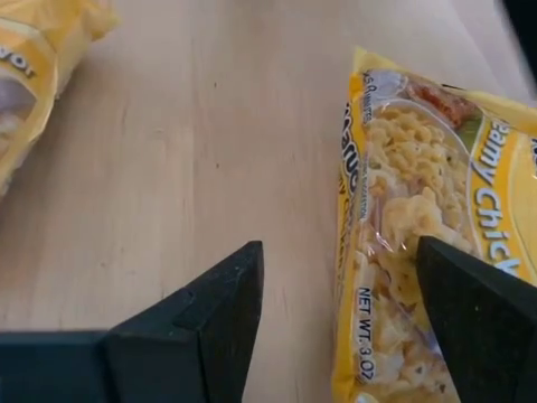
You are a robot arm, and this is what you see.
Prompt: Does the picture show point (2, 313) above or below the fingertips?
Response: below

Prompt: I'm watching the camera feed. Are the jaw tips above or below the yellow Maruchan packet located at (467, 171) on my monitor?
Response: below

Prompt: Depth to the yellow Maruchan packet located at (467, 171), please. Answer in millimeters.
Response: 124 mm

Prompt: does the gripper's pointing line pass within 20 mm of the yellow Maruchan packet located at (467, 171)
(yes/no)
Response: no

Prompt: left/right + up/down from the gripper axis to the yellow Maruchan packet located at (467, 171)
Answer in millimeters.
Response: right by 45 mm, then up by 22 mm

